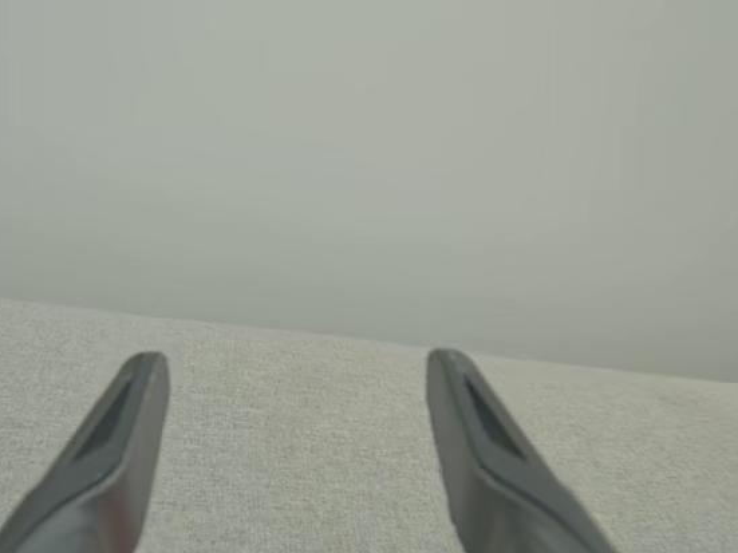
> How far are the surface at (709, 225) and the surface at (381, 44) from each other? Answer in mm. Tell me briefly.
Around 402 millimeters, point to point.
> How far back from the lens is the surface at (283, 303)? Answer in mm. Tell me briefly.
719 millimeters or so.
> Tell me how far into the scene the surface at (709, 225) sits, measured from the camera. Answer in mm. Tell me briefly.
Close to 751 millimeters.
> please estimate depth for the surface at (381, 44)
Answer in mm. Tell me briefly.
Close to 620 millimeters.
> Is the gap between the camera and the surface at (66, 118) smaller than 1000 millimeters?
yes
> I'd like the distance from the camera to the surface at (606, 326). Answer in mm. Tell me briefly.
Looks like 790 millimeters.
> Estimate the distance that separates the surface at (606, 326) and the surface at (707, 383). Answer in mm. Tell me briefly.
Looks like 201 millimeters.
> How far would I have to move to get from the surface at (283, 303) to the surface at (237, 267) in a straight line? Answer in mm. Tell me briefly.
Roughly 66 millimeters.
